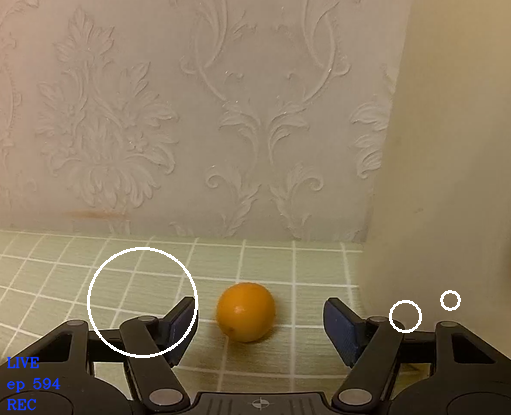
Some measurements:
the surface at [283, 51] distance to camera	19.2 cm
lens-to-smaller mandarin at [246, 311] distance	15.7 cm
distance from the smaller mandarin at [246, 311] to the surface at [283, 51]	16.0 cm
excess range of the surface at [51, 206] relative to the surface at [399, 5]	10.9 cm
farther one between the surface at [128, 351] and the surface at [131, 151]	The surface at [131, 151]
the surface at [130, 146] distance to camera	23.7 cm
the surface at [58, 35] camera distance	18.8 cm
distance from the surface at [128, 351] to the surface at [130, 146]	19.7 cm
